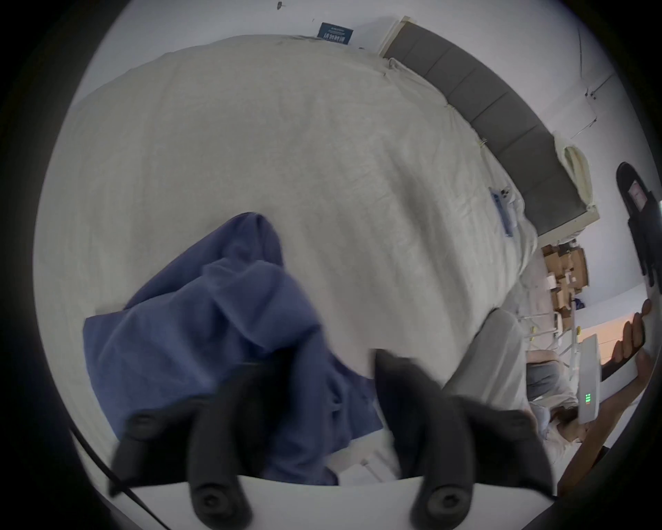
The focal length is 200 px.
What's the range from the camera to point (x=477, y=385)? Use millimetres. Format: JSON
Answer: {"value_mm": 220}
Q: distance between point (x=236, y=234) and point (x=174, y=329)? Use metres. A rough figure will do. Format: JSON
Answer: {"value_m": 0.09}
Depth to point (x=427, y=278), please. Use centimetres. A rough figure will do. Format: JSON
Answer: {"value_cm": 24}
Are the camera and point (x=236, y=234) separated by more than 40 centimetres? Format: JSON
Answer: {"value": false}
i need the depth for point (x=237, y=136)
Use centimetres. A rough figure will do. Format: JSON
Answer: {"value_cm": 19}
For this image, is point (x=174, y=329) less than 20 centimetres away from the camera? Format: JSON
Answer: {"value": true}
